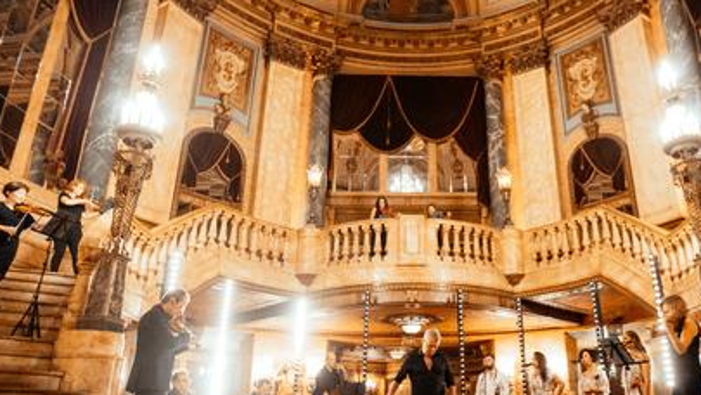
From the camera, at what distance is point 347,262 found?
978cm

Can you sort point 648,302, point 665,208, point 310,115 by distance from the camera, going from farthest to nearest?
point 310,115 → point 665,208 → point 648,302

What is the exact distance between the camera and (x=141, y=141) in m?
4.90

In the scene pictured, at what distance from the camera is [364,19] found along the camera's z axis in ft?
47.9

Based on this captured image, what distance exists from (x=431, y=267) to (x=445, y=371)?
4.94 meters

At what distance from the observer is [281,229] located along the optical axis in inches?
400

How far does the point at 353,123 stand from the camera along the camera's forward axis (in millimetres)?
13535

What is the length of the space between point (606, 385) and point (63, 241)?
632 cm

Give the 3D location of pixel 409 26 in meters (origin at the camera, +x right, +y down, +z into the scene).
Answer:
(1.67, -4.68, 14.65)

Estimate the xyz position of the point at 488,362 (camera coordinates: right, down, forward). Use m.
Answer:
(1.82, 2.16, 6.77)

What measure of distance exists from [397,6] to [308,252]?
341 inches

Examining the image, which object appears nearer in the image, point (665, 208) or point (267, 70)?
point (665, 208)

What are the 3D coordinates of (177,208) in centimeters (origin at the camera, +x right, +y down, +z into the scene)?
(-329, 23, 1103)

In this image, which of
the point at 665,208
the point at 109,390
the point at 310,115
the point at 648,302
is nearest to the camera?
the point at 109,390

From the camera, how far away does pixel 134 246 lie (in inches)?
309

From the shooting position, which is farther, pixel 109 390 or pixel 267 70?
pixel 267 70

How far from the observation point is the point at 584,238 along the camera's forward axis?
8.82m

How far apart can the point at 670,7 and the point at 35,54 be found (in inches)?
462

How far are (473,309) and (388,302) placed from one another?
5.58ft

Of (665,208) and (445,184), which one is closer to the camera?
(665,208)

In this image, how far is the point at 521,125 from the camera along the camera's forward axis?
494 inches

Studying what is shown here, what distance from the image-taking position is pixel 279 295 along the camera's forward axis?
9721 mm

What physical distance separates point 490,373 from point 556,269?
9.83 feet
